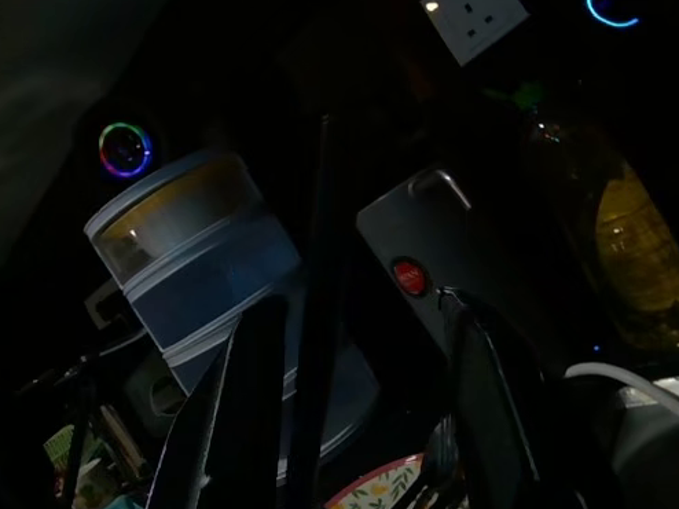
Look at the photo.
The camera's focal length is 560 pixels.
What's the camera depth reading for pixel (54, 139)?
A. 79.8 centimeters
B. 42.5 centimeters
A
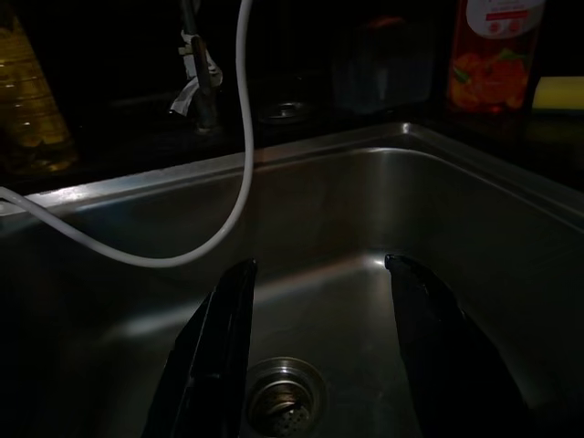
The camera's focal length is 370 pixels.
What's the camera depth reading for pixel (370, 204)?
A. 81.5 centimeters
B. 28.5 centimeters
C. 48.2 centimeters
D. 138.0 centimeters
C
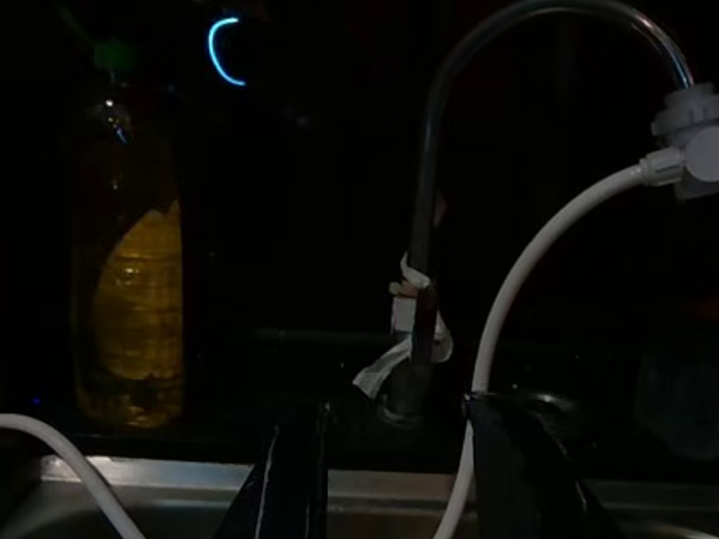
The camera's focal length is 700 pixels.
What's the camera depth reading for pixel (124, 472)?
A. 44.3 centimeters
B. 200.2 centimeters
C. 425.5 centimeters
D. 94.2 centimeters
A
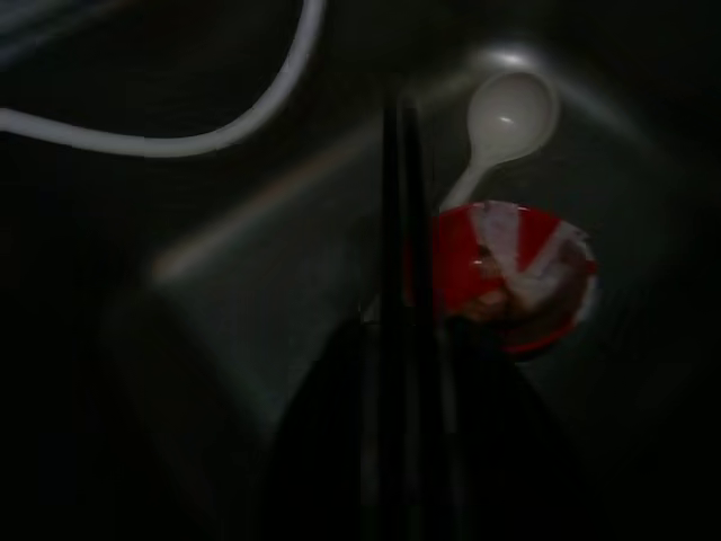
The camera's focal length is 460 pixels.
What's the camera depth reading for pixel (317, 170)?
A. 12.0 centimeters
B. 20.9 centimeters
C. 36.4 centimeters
C
